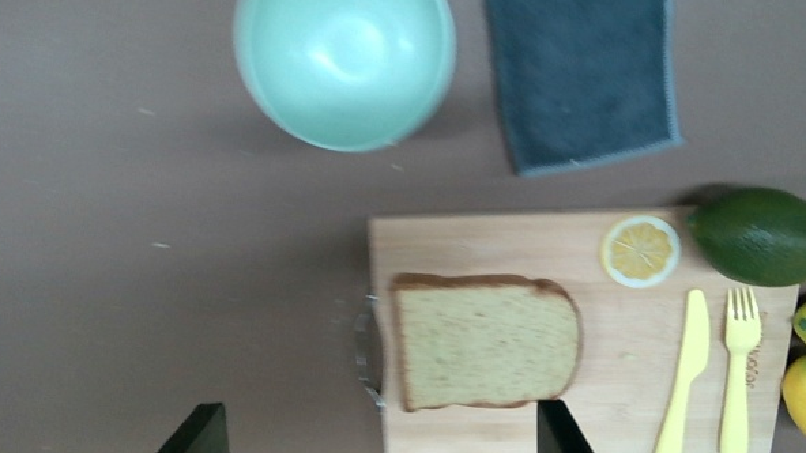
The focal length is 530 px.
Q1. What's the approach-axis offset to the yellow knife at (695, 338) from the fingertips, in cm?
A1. 24.5 cm

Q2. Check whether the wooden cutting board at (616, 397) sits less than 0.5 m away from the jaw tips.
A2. yes

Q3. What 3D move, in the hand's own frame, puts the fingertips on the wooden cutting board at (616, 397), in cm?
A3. right by 17.9 cm, then down by 12.3 cm, then forward by 26.2 cm

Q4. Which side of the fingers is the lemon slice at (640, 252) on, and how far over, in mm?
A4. right by 182 mm

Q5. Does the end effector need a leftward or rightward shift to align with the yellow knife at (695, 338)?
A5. right

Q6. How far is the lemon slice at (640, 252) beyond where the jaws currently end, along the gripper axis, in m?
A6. 0.235 m

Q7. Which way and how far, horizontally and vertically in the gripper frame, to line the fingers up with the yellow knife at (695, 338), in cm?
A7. right by 23.4 cm, then down by 6.6 cm

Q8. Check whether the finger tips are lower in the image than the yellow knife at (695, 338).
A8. yes

